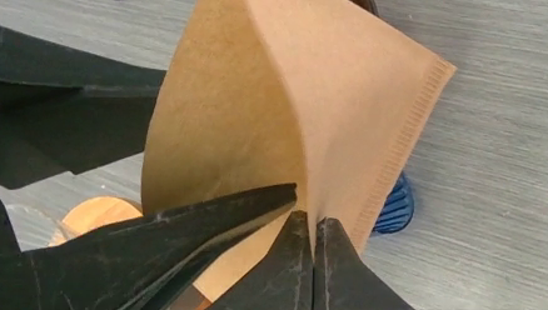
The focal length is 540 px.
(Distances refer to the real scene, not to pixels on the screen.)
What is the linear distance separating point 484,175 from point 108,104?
0.303 metres

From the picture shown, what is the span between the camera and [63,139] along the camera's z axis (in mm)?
148

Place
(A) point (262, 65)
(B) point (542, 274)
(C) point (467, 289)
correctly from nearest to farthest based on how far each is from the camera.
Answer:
(A) point (262, 65) → (B) point (542, 274) → (C) point (467, 289)

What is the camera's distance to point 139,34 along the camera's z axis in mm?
557

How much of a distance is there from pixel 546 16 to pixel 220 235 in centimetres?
33.6

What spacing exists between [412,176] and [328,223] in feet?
0.912

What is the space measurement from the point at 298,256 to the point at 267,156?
0.027 metres

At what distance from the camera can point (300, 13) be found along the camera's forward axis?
114 mm

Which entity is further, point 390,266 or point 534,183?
point 390,266

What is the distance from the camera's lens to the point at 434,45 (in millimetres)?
404

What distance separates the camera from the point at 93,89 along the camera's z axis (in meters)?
0.132

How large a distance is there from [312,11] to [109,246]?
0.209ft

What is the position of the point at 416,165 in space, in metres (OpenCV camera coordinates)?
(0.107, 0.008, 0.397)

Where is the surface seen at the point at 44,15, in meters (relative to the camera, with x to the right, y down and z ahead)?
(-0.254, -0.156, 0.633)

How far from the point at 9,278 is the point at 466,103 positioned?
1.155ft

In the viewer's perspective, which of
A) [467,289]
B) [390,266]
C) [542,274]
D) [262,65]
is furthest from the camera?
[390,266]

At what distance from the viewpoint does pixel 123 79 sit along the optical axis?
0.139 m

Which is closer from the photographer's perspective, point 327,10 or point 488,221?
point 327,10

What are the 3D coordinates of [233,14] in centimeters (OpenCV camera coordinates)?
(-0.8, -2.8, 10.9)

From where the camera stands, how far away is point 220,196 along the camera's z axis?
13.3 cm

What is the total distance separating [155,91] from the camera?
14.4 centimetres

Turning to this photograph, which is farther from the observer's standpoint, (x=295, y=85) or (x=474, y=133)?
(x=474, y=133)

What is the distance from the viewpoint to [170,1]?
54.4 centimetres
